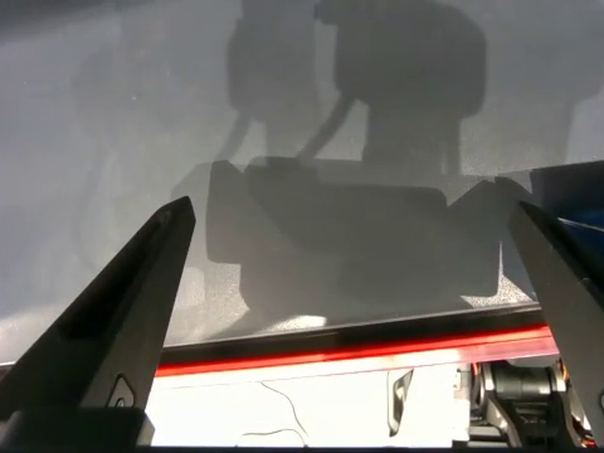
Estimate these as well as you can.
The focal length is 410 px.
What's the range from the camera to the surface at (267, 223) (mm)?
149 mm
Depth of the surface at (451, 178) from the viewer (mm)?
136 mm
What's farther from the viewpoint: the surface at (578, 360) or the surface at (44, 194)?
the surface at (44, 194)
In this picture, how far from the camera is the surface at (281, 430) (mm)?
1225 mm
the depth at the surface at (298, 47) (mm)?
142 mm
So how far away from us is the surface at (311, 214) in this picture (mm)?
146 mm
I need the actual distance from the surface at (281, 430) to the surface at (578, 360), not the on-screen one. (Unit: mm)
1283 mm
